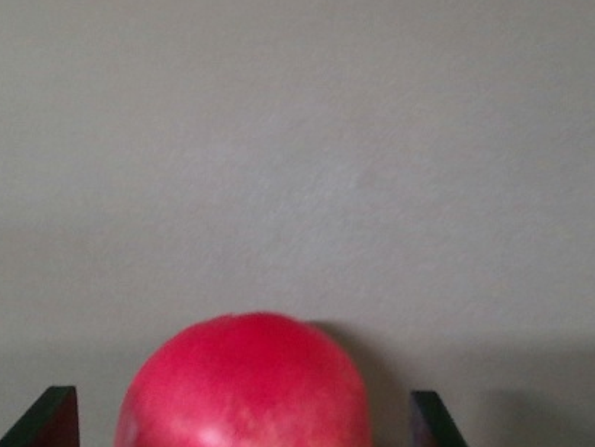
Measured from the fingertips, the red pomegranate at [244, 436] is 2.9 centimeters away.
